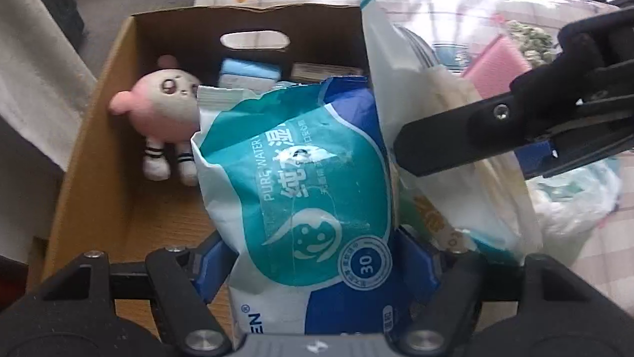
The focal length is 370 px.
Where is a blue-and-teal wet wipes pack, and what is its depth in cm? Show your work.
Position in the image: (293, 176)
Edge pixels: (214, 222), (391, 194)
Size in pixels = √((391 − 214)² + (222 − 194)²) = 179 px
True size ≈ 6.1 cm
Distance = focal length × true size ÷ size in pixels = 370 × 6.1 ÷ 179 = 12.6 cm
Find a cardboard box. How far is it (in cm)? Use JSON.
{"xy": [113, 210], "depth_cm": 35.6}
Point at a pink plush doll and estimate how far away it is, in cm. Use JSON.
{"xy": [160, 104], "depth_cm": 35.5}
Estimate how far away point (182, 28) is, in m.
0.402
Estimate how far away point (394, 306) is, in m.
0.124
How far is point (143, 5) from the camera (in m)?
1.185
